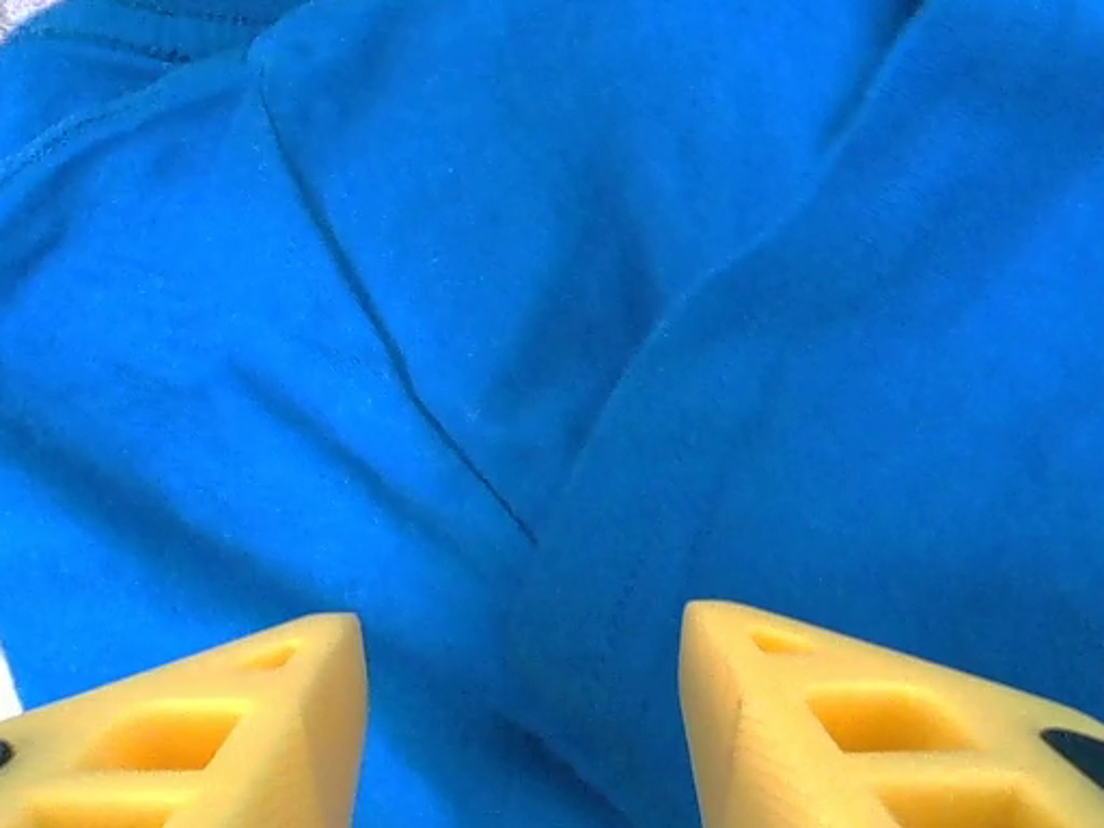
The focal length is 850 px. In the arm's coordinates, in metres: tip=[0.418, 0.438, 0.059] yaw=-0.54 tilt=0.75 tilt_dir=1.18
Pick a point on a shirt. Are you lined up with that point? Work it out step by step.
Shirt: pixel (531, 242)
Where the gripper would land if it went straight down: (545, 636)
Offset right in the picture ≈ -0.001 m
Offset up in the picture ≈ 0.058 m
Picture right, in the arm's axes = (cos(yaw), sin(yaw)) = (cos(-0.54), sin(-0.54)) = (0.858, -0.514)
Picture up, in the arm's axes = (-sin(yaw), cos(yaw)) = (0.514, 0.858)
Move = offset right × picture right + offset up × picture up = -0.001 × (0.858, -0.514) + 0.058 × (0.514, 0.858) = (0.029, 0.050) m
Goal = tip + move = (0.418, 0.438) + (0.029, 0.050) = (0.447, 0.488) m
Length of the move = √(0.029² + 0.050²) = 0.058 m
Lined up (within 0.02 m)? 0.058 ≥ 0.02, so no
